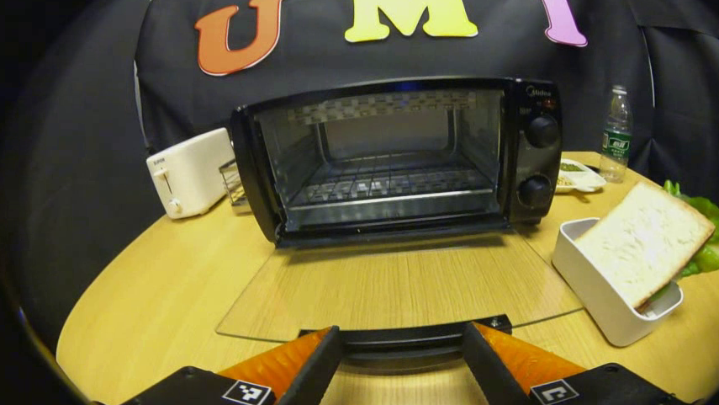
what is distance of the point at [330, 373] to the camera
Answer in cm.
about 11.6 centimeters

From the camera, how far is the point at [346, 64]? Answer in cm.
about 58.1 centimeters

which is nearer, the dark handle seen at [404, 343] or the point at [344, 222]
the dark handle seen at [404, 343]

Of the two, the point at [476, 289] and the white toaster seen at [188, 173], which one is farther back?
the white toaster seen at [188, 173]

How much distance separates the camera from the white box seen at [594, 290]? Answer in cm.
about 14.3 centimeters

Checking: how far is the point at [558, 387] from my camera right now? Answer in cm.
about 4.9 centimeters

Quick one: depth of the point at [531, 29]? Answer in cm.
about 46.1 centimeters

